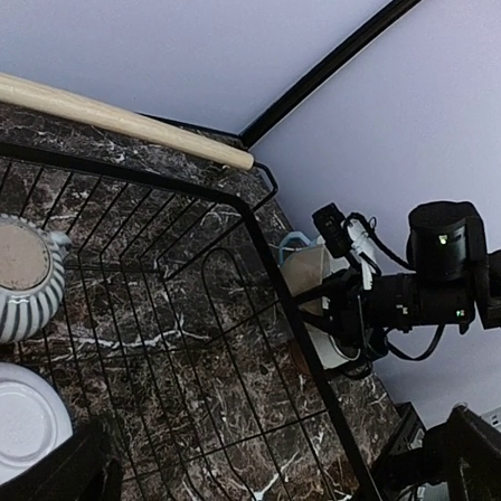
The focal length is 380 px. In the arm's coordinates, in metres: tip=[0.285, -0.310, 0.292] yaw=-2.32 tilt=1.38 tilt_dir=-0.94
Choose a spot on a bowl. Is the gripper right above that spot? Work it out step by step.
Bowl: pixel (5, 417)
Going straight down, the gripper lands at: (37, 492)
Error right in the image: about -0.051 m
Error up in the image: about 0.030 m
Image right, in the arm's axes = (cos(yaw), sin(yaw)) = (cos(-2.32), sin(-2.32)) = (-0.681, -0.732)
Image up, in the arm's axes = (-sin(yaw), cos(yaw)) = (0.732, -0.681)
Move = error right * image right + error up * image up = -0.051 * (-0.681, -0.732) + 0.030 * (0.732, -0.681) = (0.057, 0.017) m
Goal = tip + move = (0.285, -0.310) + (0.057, 0.017) = (0.342, -0.293) m
Distance to move = sqrt(0.057^2 + 0.017^2) = 0.059 m
Lined up (within 0.02 m)? 0.059 >= 0.02, so no
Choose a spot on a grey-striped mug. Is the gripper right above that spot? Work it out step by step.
Grey-striped mug: pixel (5, 274)
Going straight down, the gripper lands at: (37, 492)
Error right in the image: about -0.094 m
Error up in the image: about 0.114 m
Image right, in the arm's axes = (cos(yaw), sin(yaw)) = (cos(-2.32), sin(-2.32)) = (-0.681, -0.732)
Image up, in the arm's axes = (-sin(yaw), cos(yaw)) = (0.732, -0.681)
Move = error right * image right + error up * image up = -0.094 * (-0.681, -0.732) + 0.114 * (0.732, -0.681) = (0.147, -0.009) m
Goal = tip + move = (0.285, -0.310) + (0.147, -0.009) = (0.432, -0.319) m
Distance to move = sqrt(0.147^2 + (-0.009)^2) = 0.147 m
Lined up (within 0.02 m)? 0.147 >= 0.02, so no
